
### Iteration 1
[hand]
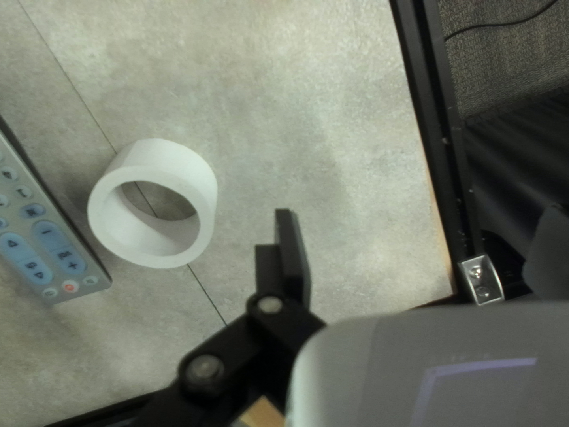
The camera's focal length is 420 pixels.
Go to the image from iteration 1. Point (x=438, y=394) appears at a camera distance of 7.1 centimetres.
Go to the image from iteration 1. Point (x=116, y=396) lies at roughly 34.3 centimetres from the camera.

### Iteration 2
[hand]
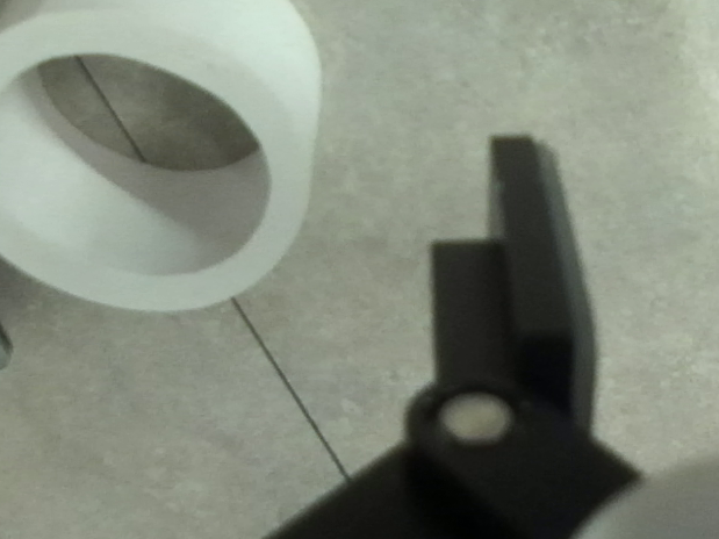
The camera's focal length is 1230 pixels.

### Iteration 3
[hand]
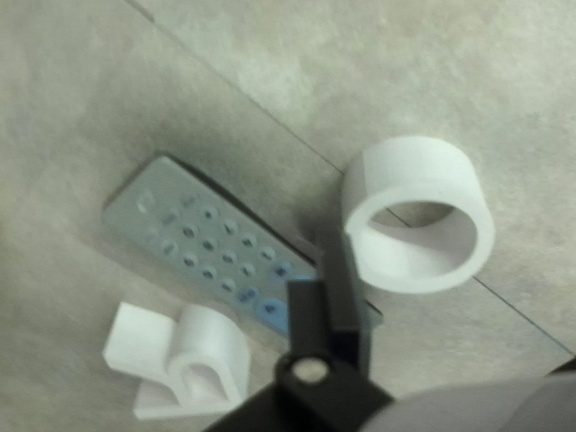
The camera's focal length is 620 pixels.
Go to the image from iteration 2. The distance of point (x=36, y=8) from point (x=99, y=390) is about 11.9 centimetres.
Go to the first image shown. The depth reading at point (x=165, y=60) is 22.1 centimetres.
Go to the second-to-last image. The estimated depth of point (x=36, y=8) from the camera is 21.6 centimetres.
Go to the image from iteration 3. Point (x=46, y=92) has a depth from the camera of 28.8 centimetres.
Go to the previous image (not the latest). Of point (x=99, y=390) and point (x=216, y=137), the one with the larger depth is point (x=99, y=390).
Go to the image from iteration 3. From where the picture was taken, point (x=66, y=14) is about 26.8 centimetres away.
